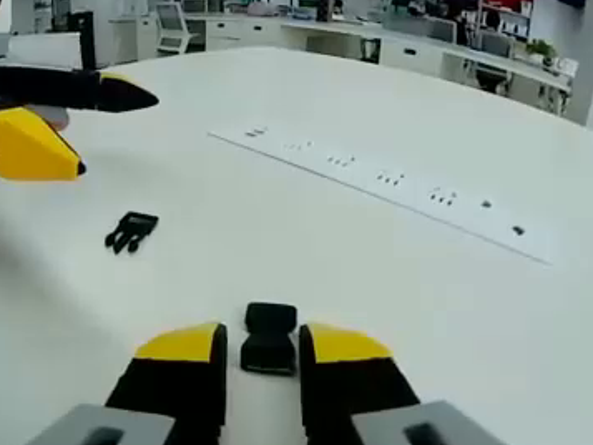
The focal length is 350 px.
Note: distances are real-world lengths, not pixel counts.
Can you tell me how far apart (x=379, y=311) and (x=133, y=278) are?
0.382 ft

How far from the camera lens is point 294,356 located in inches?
4.89

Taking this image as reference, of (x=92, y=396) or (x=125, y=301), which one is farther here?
(x=125, y=301)

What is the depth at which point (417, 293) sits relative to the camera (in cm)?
16.4

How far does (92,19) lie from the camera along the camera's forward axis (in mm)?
3413

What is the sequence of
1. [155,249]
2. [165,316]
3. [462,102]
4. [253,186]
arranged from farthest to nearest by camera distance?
[462,102], [253,186], [155,249], [165,316]

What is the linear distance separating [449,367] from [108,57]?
4901 millimetres

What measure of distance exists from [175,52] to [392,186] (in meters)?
3.375

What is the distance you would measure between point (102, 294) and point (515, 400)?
0.622 ft

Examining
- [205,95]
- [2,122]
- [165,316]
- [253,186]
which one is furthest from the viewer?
[205,95]

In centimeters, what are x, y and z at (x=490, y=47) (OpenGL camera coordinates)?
(224.4, 184.4, -311.4)

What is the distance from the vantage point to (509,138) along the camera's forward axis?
38.7 cm

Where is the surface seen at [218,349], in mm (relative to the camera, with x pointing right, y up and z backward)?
(-22, -39, -98)

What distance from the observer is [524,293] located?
0.534 feet

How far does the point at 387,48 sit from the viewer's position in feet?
6.629

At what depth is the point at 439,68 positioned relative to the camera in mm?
1908

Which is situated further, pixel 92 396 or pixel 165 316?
pixel 165 316

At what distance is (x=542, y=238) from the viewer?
8.10 inches

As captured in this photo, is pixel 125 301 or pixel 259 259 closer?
pixel 125 301

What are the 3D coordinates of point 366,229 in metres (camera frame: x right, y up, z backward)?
(0.041, -0.005, -0.205)

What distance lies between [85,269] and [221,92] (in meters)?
0.354

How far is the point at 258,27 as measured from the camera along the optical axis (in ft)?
8.200

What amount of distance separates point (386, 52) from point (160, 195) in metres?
2.223
